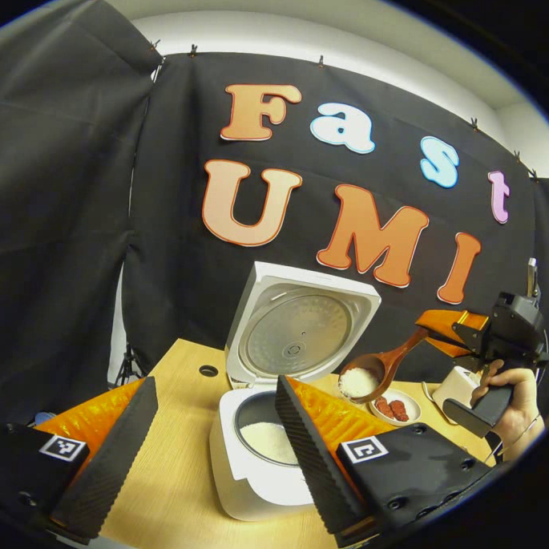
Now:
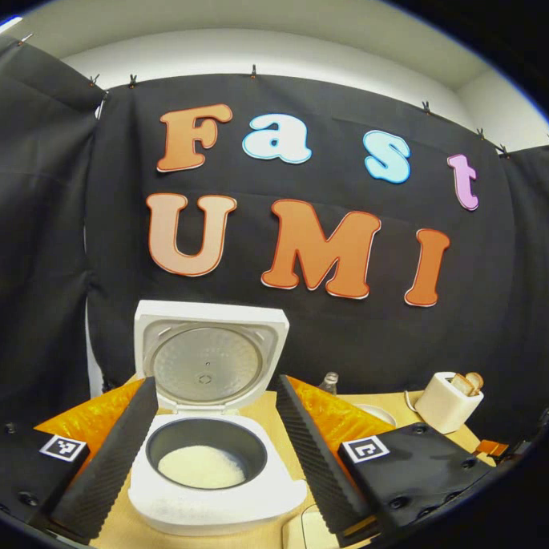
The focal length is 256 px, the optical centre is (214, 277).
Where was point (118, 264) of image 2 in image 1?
[164, 229]
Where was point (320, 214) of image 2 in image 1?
[377, 203]
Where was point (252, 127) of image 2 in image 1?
[320, 112]
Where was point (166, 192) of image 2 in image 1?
[228, 160]
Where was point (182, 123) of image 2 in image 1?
[249, 97]
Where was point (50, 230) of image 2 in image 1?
[99, 185]
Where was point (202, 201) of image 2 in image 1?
[266, 173]
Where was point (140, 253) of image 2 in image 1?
[189, 218]
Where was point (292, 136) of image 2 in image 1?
[357, 127]
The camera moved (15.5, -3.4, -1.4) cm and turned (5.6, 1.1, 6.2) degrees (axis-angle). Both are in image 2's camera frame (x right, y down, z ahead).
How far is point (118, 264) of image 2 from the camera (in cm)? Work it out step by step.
Same point in image 1: (164, 229)
Lens distortion: too large to triangulate
Estimated depth ≈ 94.5 cm
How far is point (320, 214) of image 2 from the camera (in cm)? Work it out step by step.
Same point in image 1: (377, 203)
Lens distortion: too large to triangulate
Estimated depth ≈ 72.7 cm
